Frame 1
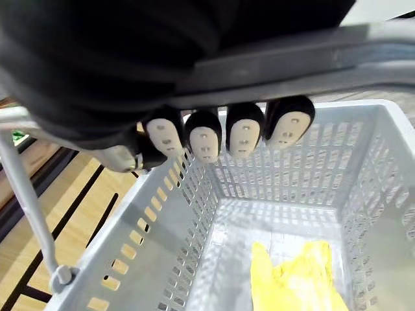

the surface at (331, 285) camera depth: 230 millimeters
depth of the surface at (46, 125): 59 millimeters
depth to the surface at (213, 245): 345 millimeters
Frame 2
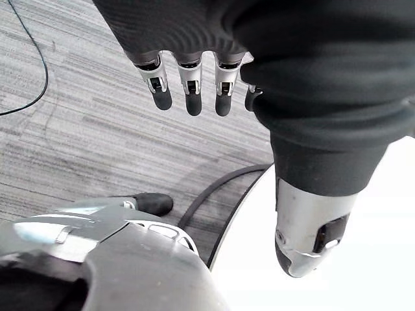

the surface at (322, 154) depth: 61 millimeters
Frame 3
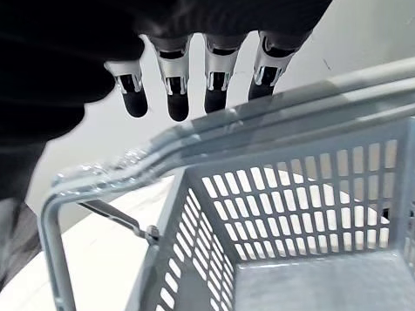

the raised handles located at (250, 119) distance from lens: 117 millimeters
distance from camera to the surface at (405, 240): 345 millimeters
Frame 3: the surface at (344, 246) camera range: 373 millimeters
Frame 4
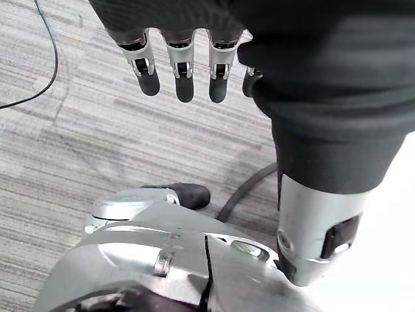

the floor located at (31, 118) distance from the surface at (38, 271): 358 millimeters
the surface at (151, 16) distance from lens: 85 millimeters
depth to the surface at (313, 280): 98 millimeters
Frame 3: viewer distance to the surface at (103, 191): 131 millimeters
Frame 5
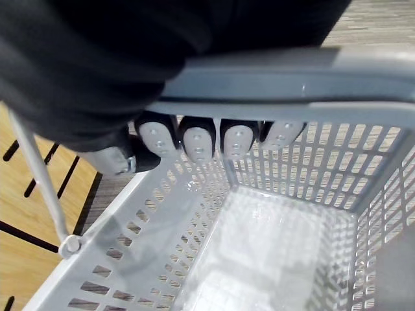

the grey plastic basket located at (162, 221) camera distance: 221 millimeters
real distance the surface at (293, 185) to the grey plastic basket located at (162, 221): 214 millimeters
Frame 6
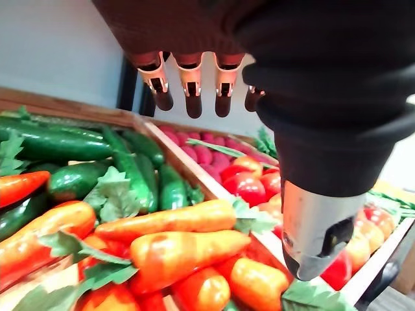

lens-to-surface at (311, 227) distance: 85 millimeters
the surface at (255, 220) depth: 218 millimeters
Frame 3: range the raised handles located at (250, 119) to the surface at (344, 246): 332 millimeters
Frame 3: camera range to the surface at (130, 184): 125 millimeters
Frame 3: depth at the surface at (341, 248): 373 millimeters
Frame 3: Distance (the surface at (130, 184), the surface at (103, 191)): 19 millimeters
